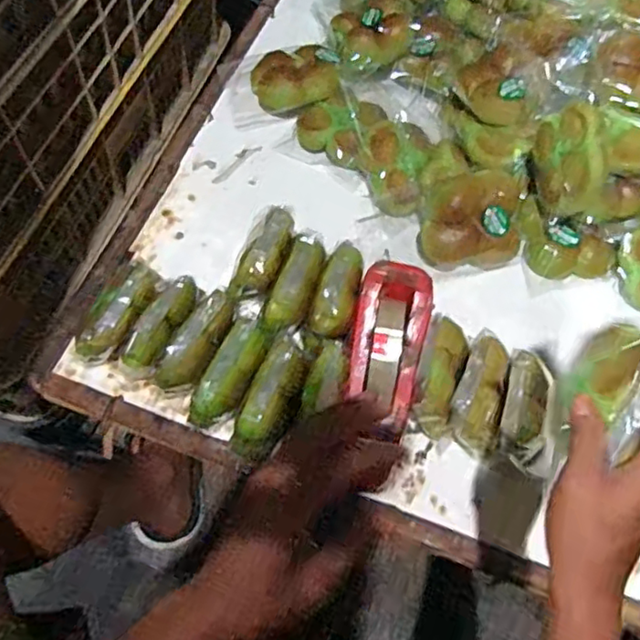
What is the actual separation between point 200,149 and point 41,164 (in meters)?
0.25

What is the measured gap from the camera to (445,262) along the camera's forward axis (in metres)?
0.69

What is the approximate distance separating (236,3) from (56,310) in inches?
29.05

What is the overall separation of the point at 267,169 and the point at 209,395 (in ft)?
1.06

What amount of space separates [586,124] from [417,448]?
1.233 feet

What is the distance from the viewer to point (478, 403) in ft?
1.88

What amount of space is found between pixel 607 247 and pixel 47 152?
60.0cm

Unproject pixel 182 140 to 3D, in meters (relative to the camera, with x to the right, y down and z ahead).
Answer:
(-0.176, -0.231, 0.762)

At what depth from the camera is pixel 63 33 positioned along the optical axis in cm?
49.6

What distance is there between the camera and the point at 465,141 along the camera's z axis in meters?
0.71

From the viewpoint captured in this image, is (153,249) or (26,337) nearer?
(26,337)

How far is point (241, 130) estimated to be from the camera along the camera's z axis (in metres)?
0.77

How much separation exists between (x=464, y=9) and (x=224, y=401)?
0.60 metres

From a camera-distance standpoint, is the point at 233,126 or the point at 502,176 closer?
the point at 502,176

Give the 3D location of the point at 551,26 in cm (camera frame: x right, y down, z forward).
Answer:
(29.8, -38.0, 73.7)

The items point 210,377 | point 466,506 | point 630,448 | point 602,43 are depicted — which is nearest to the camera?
point 630,448

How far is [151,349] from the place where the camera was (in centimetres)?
58.7

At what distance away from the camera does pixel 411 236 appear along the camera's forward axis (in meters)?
0.72

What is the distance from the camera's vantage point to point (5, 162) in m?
0.49

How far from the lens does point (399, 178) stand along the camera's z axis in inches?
27.99

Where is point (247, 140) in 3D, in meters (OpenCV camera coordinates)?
(-0.093, -0.233, 0.767)

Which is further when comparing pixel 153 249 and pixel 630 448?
pixel 153 249

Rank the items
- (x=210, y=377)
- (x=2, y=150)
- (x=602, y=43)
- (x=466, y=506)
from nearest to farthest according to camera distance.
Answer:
(x=2, y=150) < (x=210, y=377) < (x=466, y=506) < (x=602, y=43)
